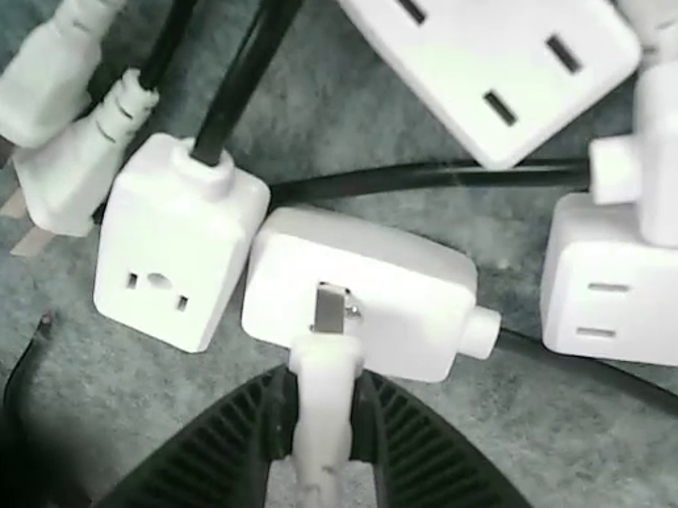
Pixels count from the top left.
From this vantage point, how far off is the white outlet socket near <386, 286>? Roughly is fine. Don't use digits. Answer: thirteen centimetres
how far away is the two-prong plug near <323, 352> from the camera in this shot
Roughly is fine. Don't use digits. Answer: twelve centimetres
Could you estimate how far pixel <519, 7> is from the camera? Roughly is fine. Don't use digits. Answer: nine centimetres
Estimate, in the real 3D scene, the distance from pixel <401, 464> to the white outlet socket near <386, 286>. Roughly is fine. Don't use digits. Answer: five centimetres
what depth is pixel <342, 355> at
Roughly is fine. Don't use digits. Answer: twelve centimetres
